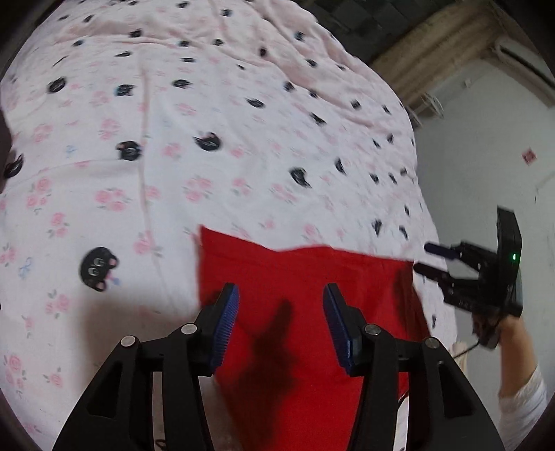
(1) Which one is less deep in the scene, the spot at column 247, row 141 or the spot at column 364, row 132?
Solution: spot at column 247, row 141
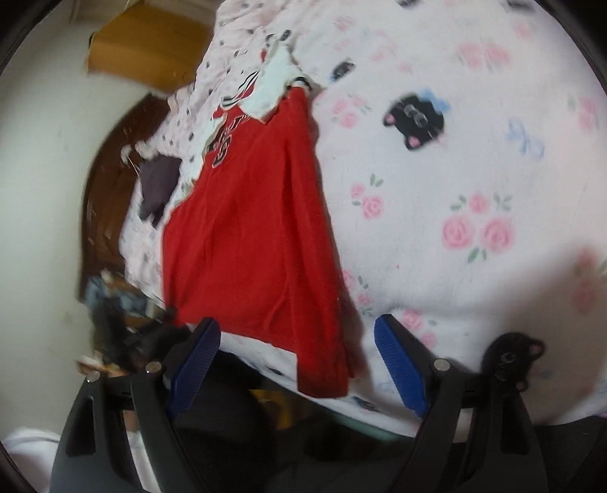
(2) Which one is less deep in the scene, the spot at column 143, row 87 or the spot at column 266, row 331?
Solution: spot at column 266, row 331
